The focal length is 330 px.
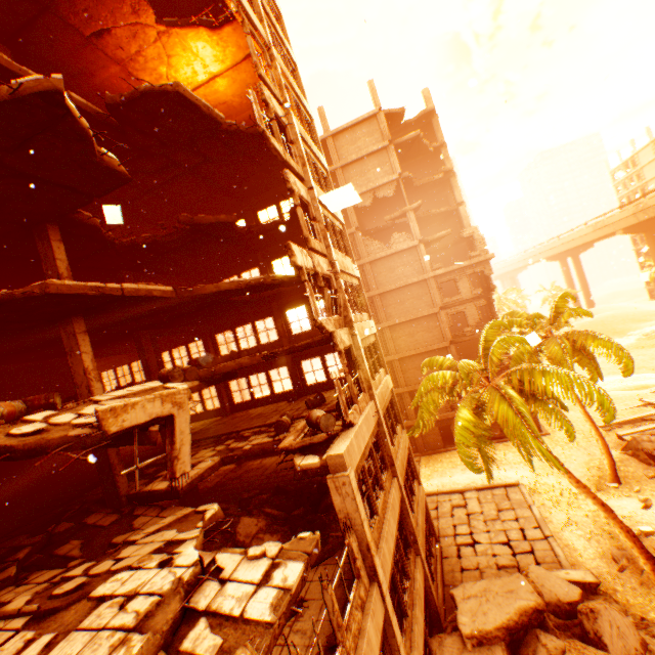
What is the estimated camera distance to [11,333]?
32.7 ft

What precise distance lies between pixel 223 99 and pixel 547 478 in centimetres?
2812

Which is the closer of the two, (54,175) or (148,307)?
(54,175)

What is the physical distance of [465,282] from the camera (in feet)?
93.0

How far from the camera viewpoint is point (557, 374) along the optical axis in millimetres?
12781

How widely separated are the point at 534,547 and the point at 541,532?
1153 millimetres

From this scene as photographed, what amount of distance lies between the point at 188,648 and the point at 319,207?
12471mm

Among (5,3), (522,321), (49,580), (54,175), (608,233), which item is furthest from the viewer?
(608,233)

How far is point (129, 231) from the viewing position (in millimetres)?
18422

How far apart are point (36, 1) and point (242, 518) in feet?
54.9

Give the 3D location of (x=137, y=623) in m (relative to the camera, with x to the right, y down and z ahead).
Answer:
(-2.55, 3.98, 4.39)

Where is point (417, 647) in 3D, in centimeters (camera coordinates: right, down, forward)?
(247, 883, 904)

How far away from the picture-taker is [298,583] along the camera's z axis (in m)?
5.09

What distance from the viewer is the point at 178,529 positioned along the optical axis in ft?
25.7

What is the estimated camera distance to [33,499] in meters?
12.7

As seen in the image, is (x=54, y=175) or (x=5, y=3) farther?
(x=5, y=3)

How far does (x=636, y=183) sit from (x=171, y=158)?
92840 mm

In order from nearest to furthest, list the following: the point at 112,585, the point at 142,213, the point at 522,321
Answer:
the point at 112,585 < the point at 142,213 < the point at 522,321

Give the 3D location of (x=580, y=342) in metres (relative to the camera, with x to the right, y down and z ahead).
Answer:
(16.22, 0.95, 20.97)

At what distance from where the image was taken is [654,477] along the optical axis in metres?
18.2

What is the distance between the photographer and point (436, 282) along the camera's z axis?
2905cm

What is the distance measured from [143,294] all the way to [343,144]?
2706 centimetres
